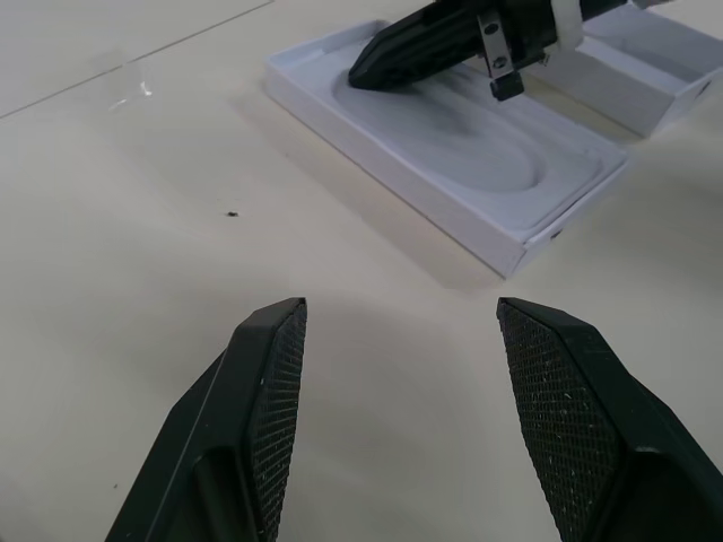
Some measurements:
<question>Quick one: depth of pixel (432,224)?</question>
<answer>8.3 inches.</answer>
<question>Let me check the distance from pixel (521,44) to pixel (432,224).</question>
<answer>3.7 inches.</answer>
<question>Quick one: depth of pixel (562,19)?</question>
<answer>7.8 inches.</answer>
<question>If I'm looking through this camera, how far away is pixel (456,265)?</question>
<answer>7.7 inches.</answer>
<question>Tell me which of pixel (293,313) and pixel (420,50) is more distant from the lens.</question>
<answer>Pixel (420,50).</answer>
